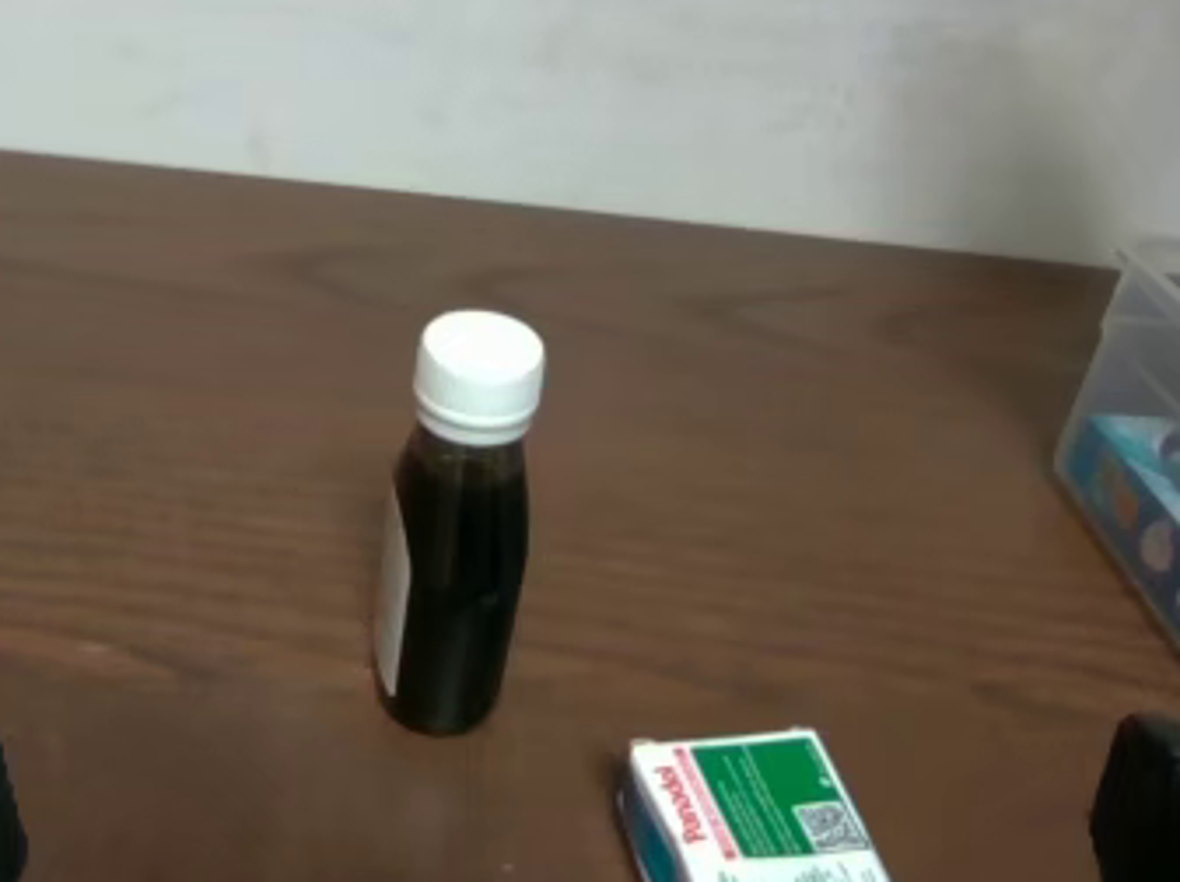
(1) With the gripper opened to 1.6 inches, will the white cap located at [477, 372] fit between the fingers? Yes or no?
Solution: Yes.
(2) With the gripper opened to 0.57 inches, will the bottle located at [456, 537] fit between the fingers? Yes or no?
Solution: No.
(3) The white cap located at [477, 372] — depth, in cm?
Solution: Approximately 26 centimetres.
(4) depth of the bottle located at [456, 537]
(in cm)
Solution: Approximately 28 centimetres.
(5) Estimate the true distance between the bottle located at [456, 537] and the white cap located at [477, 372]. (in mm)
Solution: Approximately 44 millimetres.
